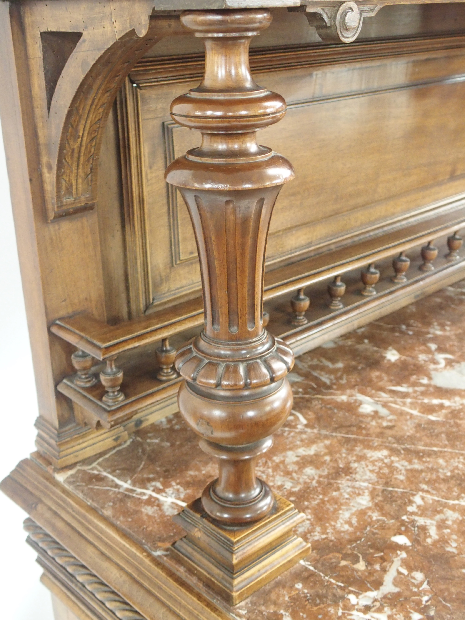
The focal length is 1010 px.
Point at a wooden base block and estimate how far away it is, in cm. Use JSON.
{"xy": [240, 549], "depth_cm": 78.3}
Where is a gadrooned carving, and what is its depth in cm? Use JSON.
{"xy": [234, 368], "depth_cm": 72.0}
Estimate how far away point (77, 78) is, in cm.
79.6
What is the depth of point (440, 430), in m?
1.009
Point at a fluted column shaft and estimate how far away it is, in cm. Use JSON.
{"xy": [233, 266], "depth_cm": 70.1}
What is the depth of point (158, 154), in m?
0.933
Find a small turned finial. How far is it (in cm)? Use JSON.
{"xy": [112, 382], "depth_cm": 88.8}
